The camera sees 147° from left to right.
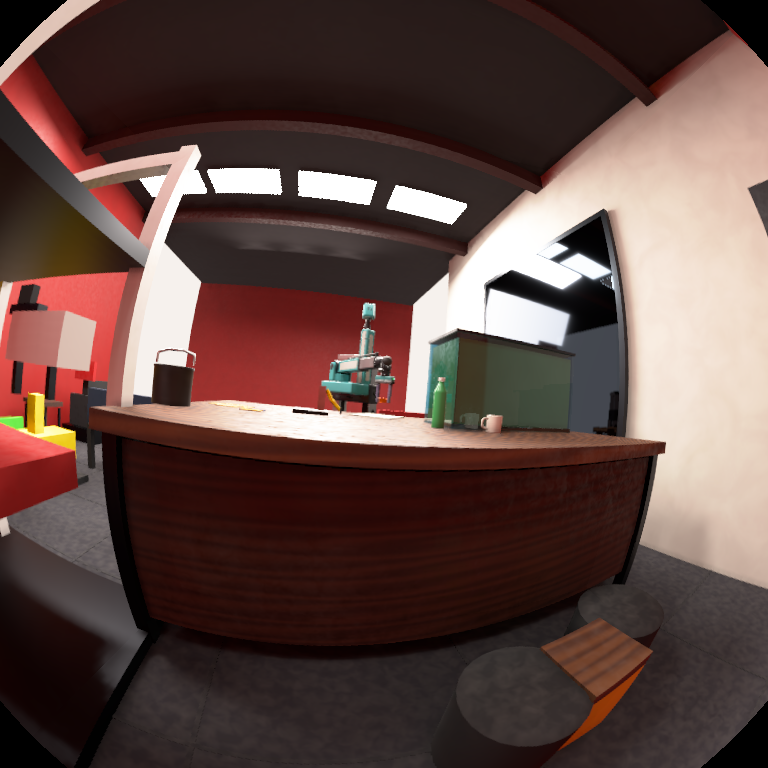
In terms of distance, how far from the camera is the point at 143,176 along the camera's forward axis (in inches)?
28.66

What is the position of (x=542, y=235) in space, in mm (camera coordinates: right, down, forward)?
(1931, -1809, 2993)

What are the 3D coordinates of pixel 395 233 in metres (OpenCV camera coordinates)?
(0.198, -2.596, 4.731)

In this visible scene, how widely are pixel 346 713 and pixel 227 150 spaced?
16.552 ft

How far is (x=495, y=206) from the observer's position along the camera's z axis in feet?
12.406

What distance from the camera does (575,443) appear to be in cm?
98.2

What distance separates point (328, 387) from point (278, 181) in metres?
3.306

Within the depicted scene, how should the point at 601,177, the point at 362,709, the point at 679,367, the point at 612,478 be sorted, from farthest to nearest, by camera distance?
the point at 601,177 > the point at 679,367 > the point at 612,478 > the point at 362,709

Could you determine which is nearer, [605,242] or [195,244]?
[605,242]

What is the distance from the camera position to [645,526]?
146.2 cm

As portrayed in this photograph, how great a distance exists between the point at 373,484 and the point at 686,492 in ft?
7.161

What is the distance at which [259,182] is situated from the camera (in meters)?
3.472

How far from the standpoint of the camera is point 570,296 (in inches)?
99.90

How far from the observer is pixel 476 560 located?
83.2 cm

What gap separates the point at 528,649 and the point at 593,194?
354.5 cm

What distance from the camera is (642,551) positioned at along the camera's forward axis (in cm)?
134.4

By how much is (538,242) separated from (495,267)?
103.6 centimetres

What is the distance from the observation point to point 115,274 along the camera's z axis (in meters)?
3.410

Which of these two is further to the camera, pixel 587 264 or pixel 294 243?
pixel 294 243

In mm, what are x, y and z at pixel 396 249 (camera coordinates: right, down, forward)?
(252, -2714, 5638)

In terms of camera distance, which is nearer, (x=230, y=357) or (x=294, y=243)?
(x=294, y=243)

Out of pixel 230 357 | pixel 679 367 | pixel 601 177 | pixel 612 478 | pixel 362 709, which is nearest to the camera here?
pixel 362 709

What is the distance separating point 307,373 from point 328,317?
5.780ft
